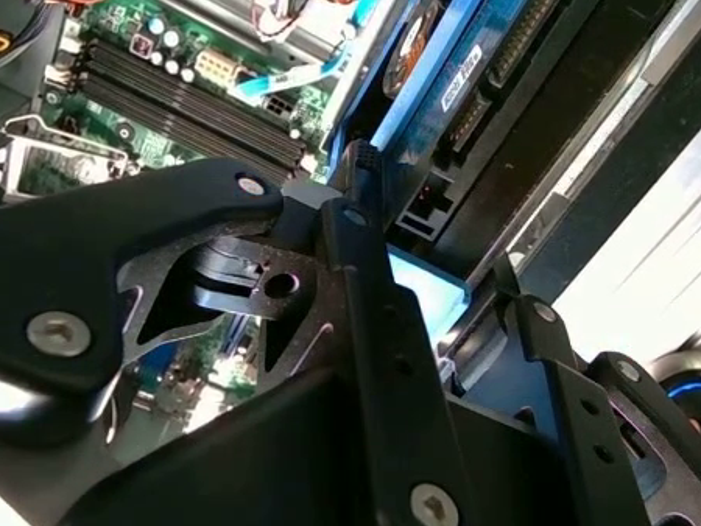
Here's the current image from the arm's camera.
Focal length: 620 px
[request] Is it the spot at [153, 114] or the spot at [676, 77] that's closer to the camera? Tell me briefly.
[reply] The spot at [676, 77], I think.
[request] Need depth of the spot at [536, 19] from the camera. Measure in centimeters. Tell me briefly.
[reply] 11.8 cm, roughly.
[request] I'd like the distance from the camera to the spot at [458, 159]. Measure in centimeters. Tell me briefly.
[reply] 13.3 cm.
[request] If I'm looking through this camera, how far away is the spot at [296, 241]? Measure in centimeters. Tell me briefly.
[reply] 11.3 cm.
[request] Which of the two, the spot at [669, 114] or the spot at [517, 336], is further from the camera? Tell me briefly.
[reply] The spot at [669, 114], by depth.
